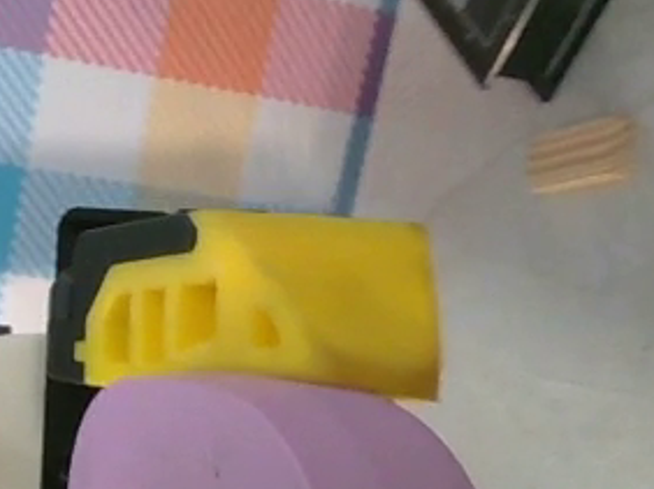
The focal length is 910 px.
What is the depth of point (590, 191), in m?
0.46
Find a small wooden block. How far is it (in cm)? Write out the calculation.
Pixel: (590, 154)
Edges: (577, 126), (586, 188)
Apparent span = sqrt((586 - 577)^2 + (188 - 126)^2) = 63 px
Real span ≈ 3.2 cm
Depth = focal length * real span / apparent span = 910 * 3.2 / 63 = 46.2 cm
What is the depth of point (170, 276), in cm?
12.9
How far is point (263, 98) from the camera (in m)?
0.75
